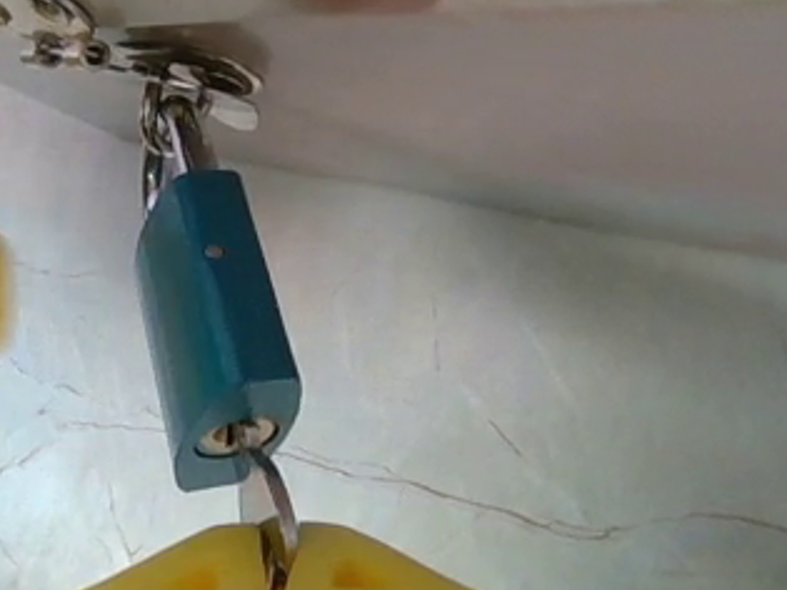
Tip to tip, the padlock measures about 1.6 inches.
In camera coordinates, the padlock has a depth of 3.6 inches.
